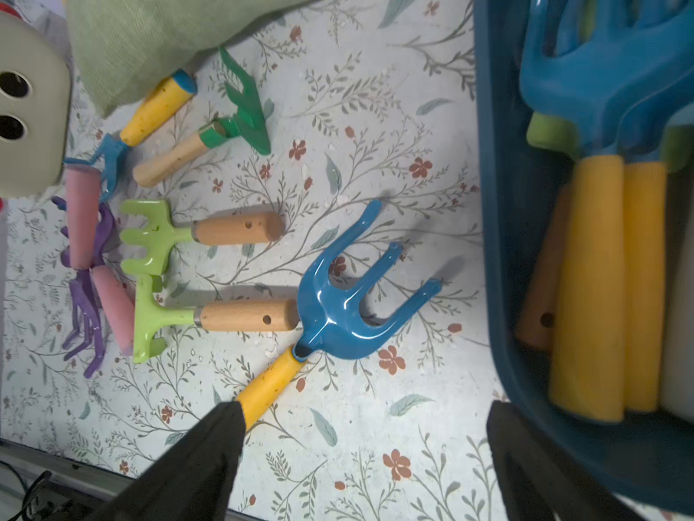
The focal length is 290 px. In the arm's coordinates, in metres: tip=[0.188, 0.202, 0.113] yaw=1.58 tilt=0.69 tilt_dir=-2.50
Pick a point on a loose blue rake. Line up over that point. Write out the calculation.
Loose blue rake: at (312, 343)
Where the gripper would land: (436, 352)
Offset right in the image ≈ -0.084 m
Offset up in the image ≈ 0.001 m
Image right, in the arm's axes = (cos(yaw), sin(yaw)) = (cos(1.58), sin(1.58)) = (-0.009, 1.000)
Image up, in the arm's axes = (-sin(yaw), cos(yaw)) = (-1.000, -0.009)
Move = offset right · image right + offset up · image up = -0.084 · (-0.009, 1.000) + 0.001 · (-1.000, -0.009) = (0.000, -0.084) m
Goal = tip + move = (0.188, 0.202) + (0.000, -0.084) = (0.188, 0.118) m
Length of the move = √(0.000² + (-0.084)²) = 0.084 m
Lined up already (within 0.02 m)? 0.084 ≥ 0.02, so no
